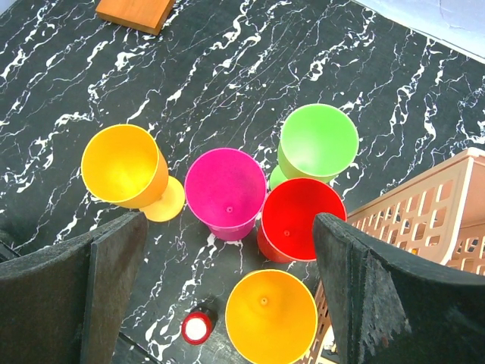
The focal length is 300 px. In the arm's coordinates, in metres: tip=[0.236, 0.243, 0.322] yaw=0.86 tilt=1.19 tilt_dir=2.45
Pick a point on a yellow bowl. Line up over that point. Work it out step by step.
Yellow bowl: at (271, 316)
Where the gripper would land: (241, 259)
Offset right in the picture ≈ 0.038 m
Offset up in the picture ≈ -0.070 m
Picture right, in the arm's axes = (cos(yaw), sin(yaw)) = (cos(0.86), sin(0.86)) = (0.652, 0.758)
Picture up, in the arm's axes = (-sin(yaw), cos(yaw)) = (-0.758, 0.652)
Move = offset right * picture right + offset up * picture up = 0.038 * (0.652, 0.758) + (-0.070) * (-0.758, 0.652) = (0.078, -0.017) m
New position = tip + move = (0.236, 0.243) + (0.078, -0.017) = (0.314, 0.226) m
Length of the move = sqrt(0.078^2 + (-0.017)^2) = 0.080 m
Lined up before moving (within 0.02 m)? 0.080 >= 0.02, so no
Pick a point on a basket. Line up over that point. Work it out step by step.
Basket: at (432, 216)
Where the gripper would land: (241, 259)
Offset right in the picture ≈ 0.142 m
Offset up in the picture ≈ 0.013 m
Picture right, in the arm's axes = (cos(yaw), sin(yaw)) = (cos(0.86), sin(0.86)) = (0.652, 0.758)
Picture up, in the arm's axes = (-sin(yaw), cos(yaw)) = (-0.758, 0.652)
Move = offset right * picture right + offset up * picture up = 0.142 * (0.652, 0.758) + 0.013 * (-0.758, 0.652) = (0.083, 0.116) m
New position = tip + move = (0.236, 0.243) + (0.083, 0.116) = (0.319, 0.359) m
Length of the move = sqrt(0.083^2 + 0.116^2) = 0.143 m
Lined up before moving (within 0.02 m)? 0.143 >= 0.02, so no
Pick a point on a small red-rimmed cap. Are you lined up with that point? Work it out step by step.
Small red-rimmed cap: at (195, 325)
Where the gripper would land: (241, 259)
Offset right in the picture ≈ -0.051 m
Offset up in the picture ≈ -0.079 m
Picture right, in the arm's axes = (cos(yaw), sin(yaw)) = (cos(0.86), sin(0.86)) = (0.652, 0.758)
Picture up, in the arm's axes = (-sin(yaw), cos(yaw)) = (-0.758, 0.652)
Move = offset right * picture right + offset up * picture up = -0.051 * (0.652, 0.758) + (-0.079) * (-0.758, 0.652) = (0.027, -0.090) m
New position = tip + move = (0.236, 0.243) + (0.027, -0.090) = (0.263, 0.153) m
Length of the move = sqrt(0.027^2 + (-0.090)^2) = 0.094 m
Lined up (within 0.02 m)? 0.094 >= 0.02, so no
